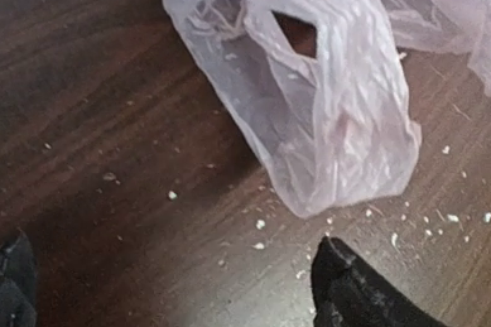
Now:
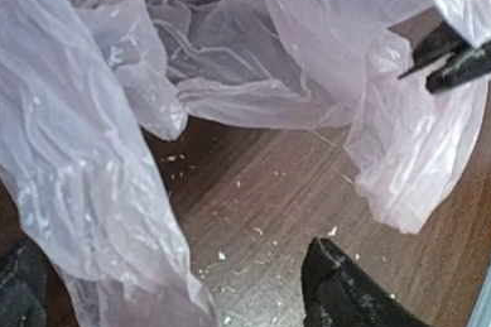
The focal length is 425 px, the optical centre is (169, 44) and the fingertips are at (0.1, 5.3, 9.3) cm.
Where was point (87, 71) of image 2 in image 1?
out of view
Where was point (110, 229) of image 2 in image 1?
[362, 69]
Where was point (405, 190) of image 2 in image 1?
out of view
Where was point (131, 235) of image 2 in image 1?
[371, 74]
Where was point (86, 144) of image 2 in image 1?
[348, 8]
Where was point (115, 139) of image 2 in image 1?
[367, 3]
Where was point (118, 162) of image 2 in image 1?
[372, 17]
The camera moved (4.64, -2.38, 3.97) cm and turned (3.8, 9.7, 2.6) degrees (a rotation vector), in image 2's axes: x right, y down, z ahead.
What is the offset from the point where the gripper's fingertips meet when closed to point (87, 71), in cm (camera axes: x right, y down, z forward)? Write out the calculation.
In image 1: out of view, so can't triangulate
Depth by eye ≈ 8.5 cm
Right of the camera = (x - centre x) × depth / focal length = (87 - 169) × 8.5 / 425 = -1.6 cm
Down from the camera = (y - centre y) × depth / focal length = (71 - 44) × 8.5 / 425 = 0.5 cm
From the fingertips = (right, down, depth) - fingertips = (-1.6, 0.5, 8.5) - (0.1, 5.3, 9.3) = (-1.7, -4.8, -0.8) cm
Between the fingers? no
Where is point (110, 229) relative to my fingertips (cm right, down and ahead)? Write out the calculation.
In image 1: (362, 69)
Lens distortion: too large to triangulate
Depth by eye ≈ 7.7 cm
Right of the camera ≈ -1.2 cm
Down from the camera ≈ 3.6 cm
From the fingertips = (right, down, depth) - fingertips = (-1.2, 3.6, 7.7) - (0.1, 5.3, 9.3) = (-1.3, -1.7, -1.6) cm
Between the fingers? no
